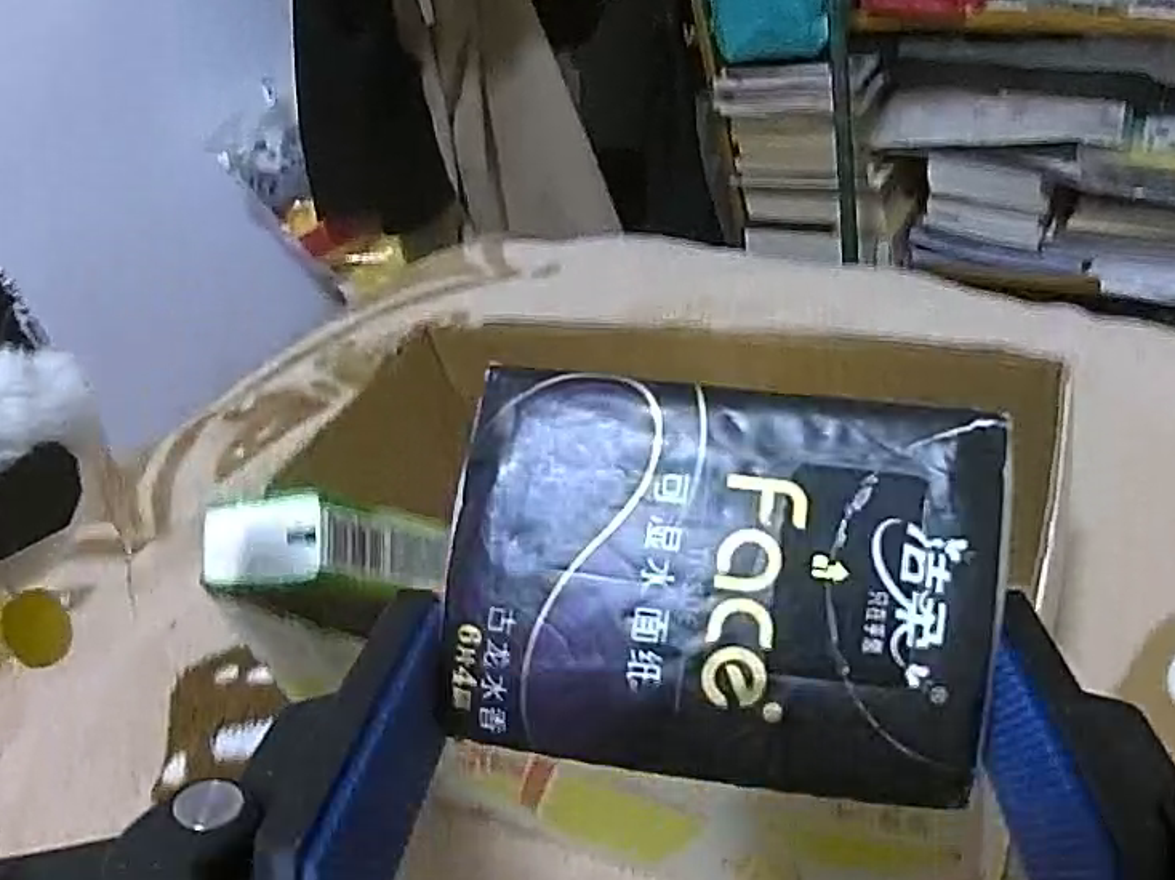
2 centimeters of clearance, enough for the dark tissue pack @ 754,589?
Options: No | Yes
No
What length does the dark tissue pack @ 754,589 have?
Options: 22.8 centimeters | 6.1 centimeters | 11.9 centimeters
6.1 centimeters
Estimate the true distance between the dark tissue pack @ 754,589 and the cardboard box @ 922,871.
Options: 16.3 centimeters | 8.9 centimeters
16.3 centimeters
